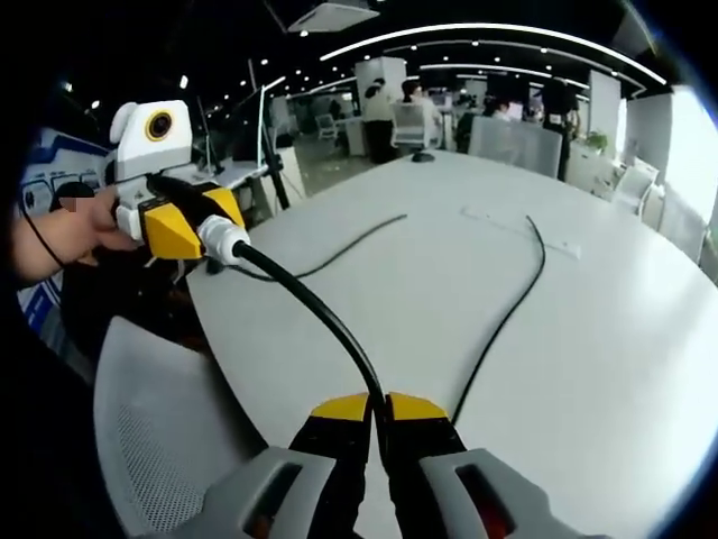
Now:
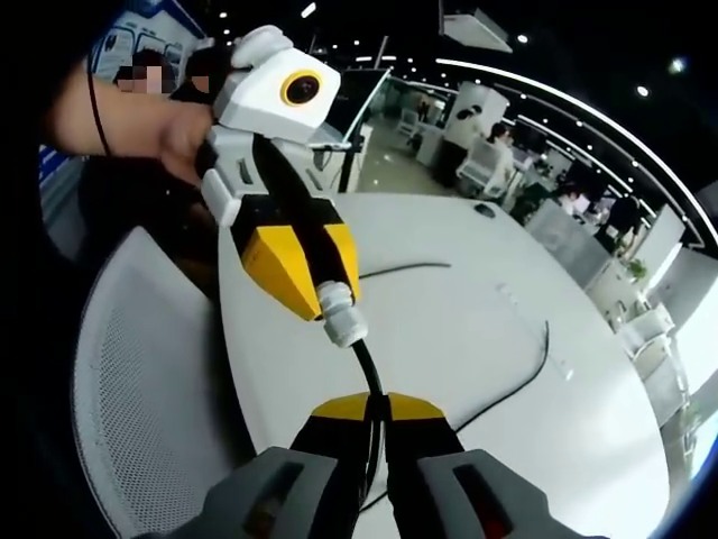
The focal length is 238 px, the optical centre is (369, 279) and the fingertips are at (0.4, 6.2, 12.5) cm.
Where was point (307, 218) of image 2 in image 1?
[188, 195]
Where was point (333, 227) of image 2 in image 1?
[211, 191]
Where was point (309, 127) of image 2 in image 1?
[180, 148]
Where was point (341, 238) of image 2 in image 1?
[219, 195]
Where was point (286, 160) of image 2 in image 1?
[169, 176]
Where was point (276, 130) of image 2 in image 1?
[158, 164]
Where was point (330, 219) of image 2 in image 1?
[208, 189]
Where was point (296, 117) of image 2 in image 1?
[167, 146]
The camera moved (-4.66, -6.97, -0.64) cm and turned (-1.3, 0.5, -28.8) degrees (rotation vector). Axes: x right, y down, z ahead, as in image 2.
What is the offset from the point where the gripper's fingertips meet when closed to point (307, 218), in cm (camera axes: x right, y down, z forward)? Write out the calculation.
In image 1: (188, 195)
Lens distortion: too large to triangulate
Estimated depth ≈ 13.2 cm
Right of the camera ≈ -3.6 cm
Down from the camera ≈ -3.6 cm
Offset = (right, down, depth) - fingertips = (-3.6, -3.6, 13.2) - (0.4, 6.2, 12.5) = (-4.0, -9.8, 0.7) cm
Between the fingers? no
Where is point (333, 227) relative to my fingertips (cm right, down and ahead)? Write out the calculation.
In image 1: (211, 191)
Lens distortion: too large to triangulate
Estimated depth ≈ 13.5 cm
Right of the camera = (x - centre x) · depth / focal length = (333 - 369) · 13.5 / 238 = -2.0 cm
Down from the camera = (y - centre y) · depth / focal length = (227 - 279) · 13.5 / 238 = -2.9 cm
Offset = (right, down, depth) - fingertips = (-2.0, -2.9, 13.5) - (0.4, 6.2, 12.5) = (-2.4, -9.1, 1.0) cm
Between the fingers? no
